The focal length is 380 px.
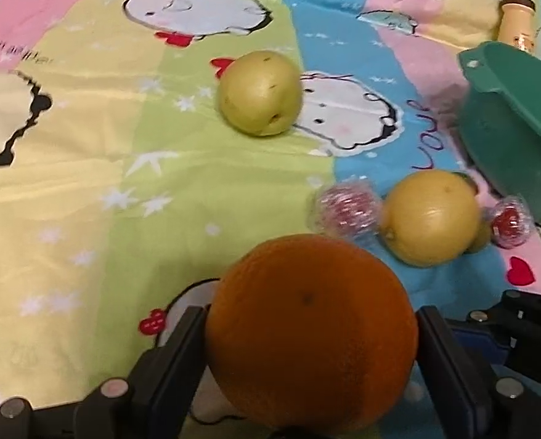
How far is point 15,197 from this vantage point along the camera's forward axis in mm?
169

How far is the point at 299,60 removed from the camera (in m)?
0.33

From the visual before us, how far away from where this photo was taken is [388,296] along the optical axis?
9.7 cm

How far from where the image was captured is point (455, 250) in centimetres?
18.0

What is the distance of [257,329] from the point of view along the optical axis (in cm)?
9.3

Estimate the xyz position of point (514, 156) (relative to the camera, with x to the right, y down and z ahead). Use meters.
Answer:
(0.175, -0.046, 0.229)

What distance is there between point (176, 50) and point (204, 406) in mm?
277

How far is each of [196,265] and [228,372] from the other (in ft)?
0.27

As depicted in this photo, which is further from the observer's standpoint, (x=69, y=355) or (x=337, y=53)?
(x=337, y=53)

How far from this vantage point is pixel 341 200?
0.19 metres

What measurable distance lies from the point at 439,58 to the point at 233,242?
41.0 cm

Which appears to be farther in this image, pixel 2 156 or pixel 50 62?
pixel 50 62

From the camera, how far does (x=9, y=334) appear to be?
127 millimetres

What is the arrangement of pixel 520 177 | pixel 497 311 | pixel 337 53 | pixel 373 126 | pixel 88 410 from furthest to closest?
pixel 337 53
pixel 373 126
pixel 520 177
pixel 497 311
pixel 88 410

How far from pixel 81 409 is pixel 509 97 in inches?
10.97

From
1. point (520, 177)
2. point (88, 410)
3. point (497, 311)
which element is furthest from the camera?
point (520, 177)

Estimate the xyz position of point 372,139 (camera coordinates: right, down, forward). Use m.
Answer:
(0.076, -0.061, 0.273)

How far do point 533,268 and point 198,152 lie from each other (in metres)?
0.24

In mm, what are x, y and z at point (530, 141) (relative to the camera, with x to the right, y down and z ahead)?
(177, -55, 211)

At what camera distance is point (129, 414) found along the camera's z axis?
7.1cm

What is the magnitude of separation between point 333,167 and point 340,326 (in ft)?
0.52

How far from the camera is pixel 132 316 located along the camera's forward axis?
0.15 m
